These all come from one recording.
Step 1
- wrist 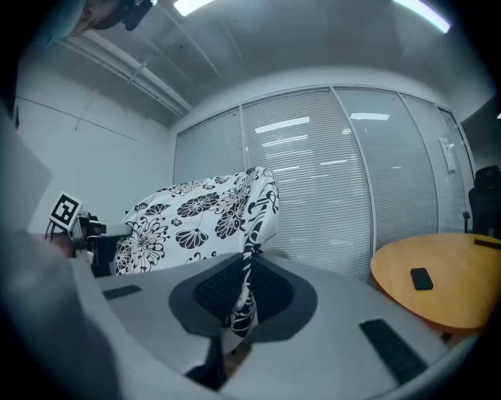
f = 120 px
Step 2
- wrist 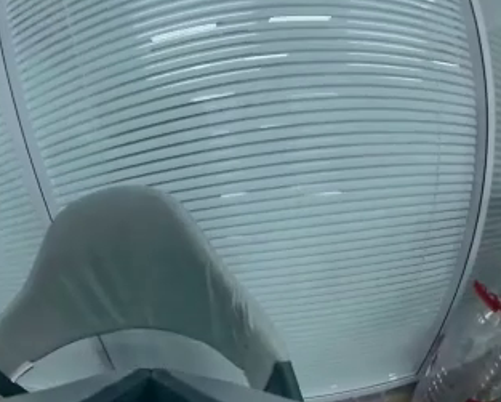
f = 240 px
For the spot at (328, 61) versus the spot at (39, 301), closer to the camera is the spot at (39, 301).
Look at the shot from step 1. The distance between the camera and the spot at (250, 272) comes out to 89 millimeters.
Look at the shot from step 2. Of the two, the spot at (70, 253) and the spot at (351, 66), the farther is the spot at (351, 66).
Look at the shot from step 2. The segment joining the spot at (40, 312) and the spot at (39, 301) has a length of 22 millimeters.
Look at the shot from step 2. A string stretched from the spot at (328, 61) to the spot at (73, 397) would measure 581 millimeters.
